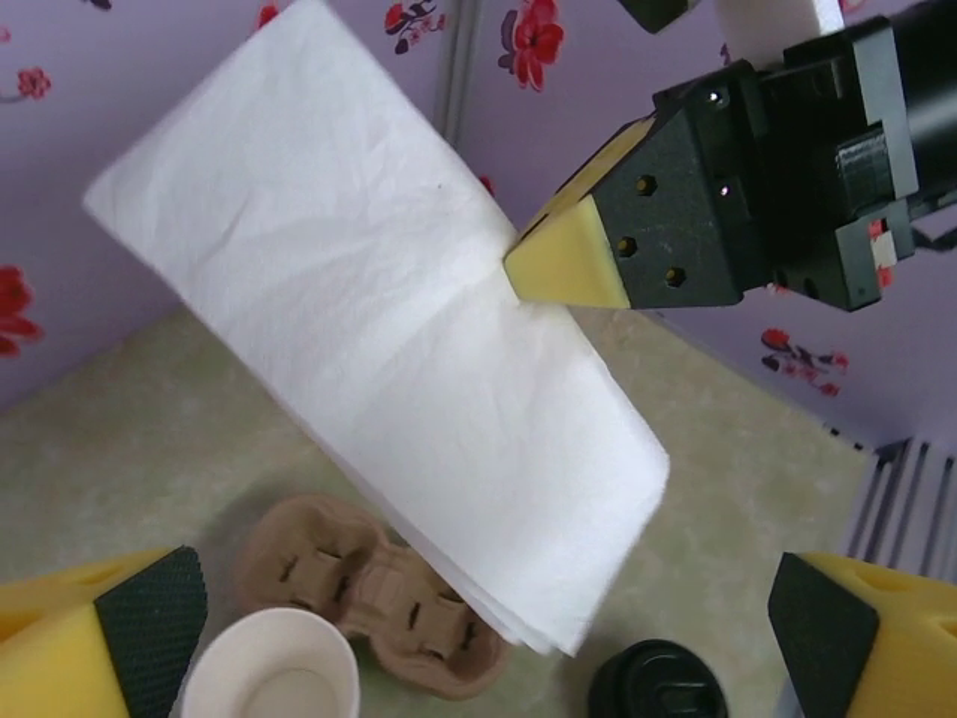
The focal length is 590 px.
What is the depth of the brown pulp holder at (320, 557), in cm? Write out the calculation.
Actual size ≈ 21.3 cm
Edges: (251, 536), (509, 651)
Size in pixels = sqrt((509 - 251)^2 + (651 - 536)^2) = 282 px
Distance from the camera = focal length * actual size / size in pixels = 590 * 21.3 / 282 = 44.6 cm
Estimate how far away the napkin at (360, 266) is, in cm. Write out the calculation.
Actual size ≈ 19.4 cm
Edges: (194, 93), (630, 546)
Size in pixels = sqrt((630 - 194)^2 + (546 - 93)^2) = 629 px
Distance from the camera = focal length * actual size / size in pixels = 590 * 19.4 / 629 = 18.2 cm
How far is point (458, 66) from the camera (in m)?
0.78
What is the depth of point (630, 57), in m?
0.66
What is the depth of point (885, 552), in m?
0.60
